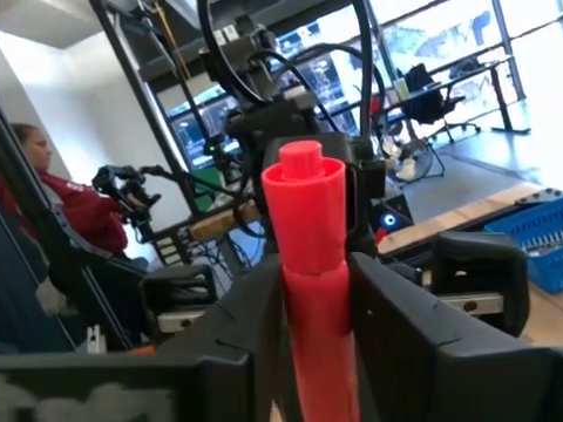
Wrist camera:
Q1. Between the spot at pixel (310, 178) and the spot at pixel (468, 283), what's closest to the camera? Tell me briefly.
A1. The spot at pixel (310, 178) is closer to the camera.

Q2. How far back from the spot at pixel (399, 254) is the spot at pixel (36, 303) along the optical axis? Tell me briefly.
A2. Around 214.6 cm deeper.

Q3. How far does the spot at pixel (401, 149) lie from the point of view of this shot? Tell me briefly.
A3. 367.1 cm from the camera.

Q4. distance from camera to the spot at pixel (519, 204)? Tell me briefly.
A4. Approximately 58.8 cm.

Q5. depth of the spot at pixel (14, 312)
Tell me briefly.
A5. Its depth is about 260.2 cm.

Q6. What's the straight distance from the spot at pixel (310, 178) over to the spot at pixel (399, 254)? Tell me briefly.
A6. Best guess: 56.3 cm.

Q7. What's the as-the-crow-flies distance from the spot at pixel (519, 204) to the spot at pixel (36, 303)? Tell me briefly.
A7. 311.6 cm

